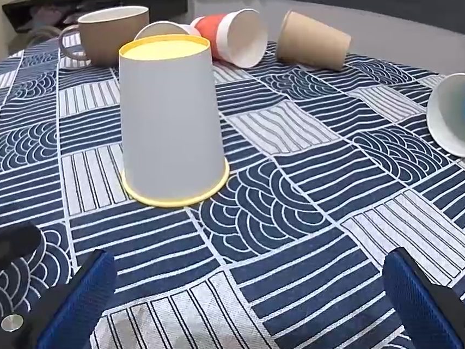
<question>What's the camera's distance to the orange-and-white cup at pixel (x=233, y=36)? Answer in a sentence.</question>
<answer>Its depth is about 15.0 in.</answer>
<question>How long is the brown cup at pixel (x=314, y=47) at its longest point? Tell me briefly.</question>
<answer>3.5 in, roughly.</answer>
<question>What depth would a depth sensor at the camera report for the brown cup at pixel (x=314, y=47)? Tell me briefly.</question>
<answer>15.5 in from the camera.</answer>
